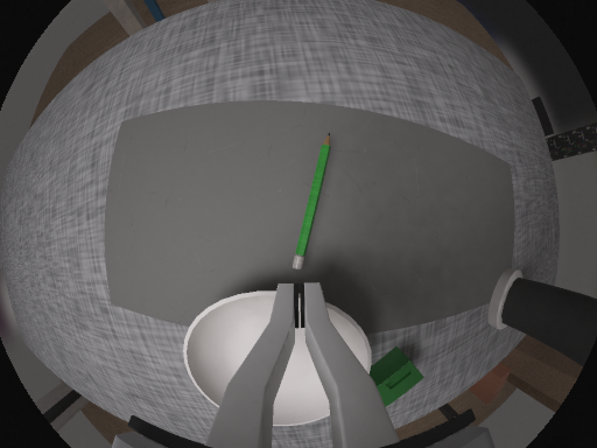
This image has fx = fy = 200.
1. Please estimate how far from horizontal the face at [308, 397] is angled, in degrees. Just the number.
36
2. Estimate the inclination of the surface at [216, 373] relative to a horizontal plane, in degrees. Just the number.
39
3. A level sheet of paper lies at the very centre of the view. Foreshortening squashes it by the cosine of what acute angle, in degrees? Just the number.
3
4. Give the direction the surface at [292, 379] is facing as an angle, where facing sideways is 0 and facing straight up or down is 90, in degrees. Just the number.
89
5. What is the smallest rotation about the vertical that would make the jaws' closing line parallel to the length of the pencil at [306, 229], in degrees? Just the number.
75
